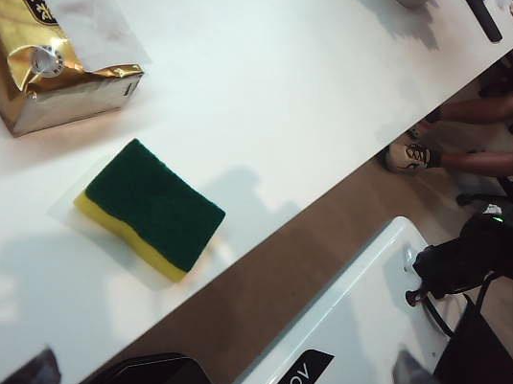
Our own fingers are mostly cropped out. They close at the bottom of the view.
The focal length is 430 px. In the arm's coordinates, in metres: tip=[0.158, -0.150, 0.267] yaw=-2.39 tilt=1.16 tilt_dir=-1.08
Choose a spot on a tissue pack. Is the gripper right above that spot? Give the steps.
Tissue pack: pixel (37, 52)
Going straight down, the gripper lands: below the picture
Error right in the picture ~ -0.079 m
Error up in the picture ~ 0.224 m
Picture right, in the arm's axes = (cos(yaw), sin(yaw)) = (cos(-2.39), sin(-2.39)) = (-0.731, -0.683)
Picture up, in the arm's axes = (-sin(yaw), cos(yaw)) = (0.683, -0.731)
Move = error right * picture right + error up * picture up = -0.079 * (-0.731, -0.683) + 0.224 * (0.683, -0.731) = (0.211, -0.110) m
Target = tip + move = (0.158, -0.150) + (0.211, -0.110) = (0.369, -0.260) m
Distance to move = sqrt(0.211**2 + (-0.110)**2) = 0.238 m
Lined up (within 0.02 m)? 0.238 >= 0.02, so no
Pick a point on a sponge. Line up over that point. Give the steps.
Sponge: pixel (152, 205)
Going straight down, the gripper lands: below the picture
Error right in the picture ~ 0.031 m
Error up in the picture ~ 0.160 m
Picture right, in the arm's axes = (cos(yaw), sin(yaw)) = (cos(-2.39), sin(-2.39)) = (-0.731, -0.683)
Picture up, in the arm's axes = (-sin(yaw), cos(yaw)) = (0.683, -0.731)
Move = error right * picture right + error up * picture up = 0.031 * (-0.731, -0.683) + 0.160 * (0.683, -0.731) = (0.087, -0.138) m
Target = tip + move = (0.158, -0.150) + (0.087, -0.138) = (0.245, -0.288) m
Distance to move = sqrt(0.087**2 + (-0.138)**2) = 0.163 m
Already lined up (within 0.02 m)? 0.163 >= 0.02, so no
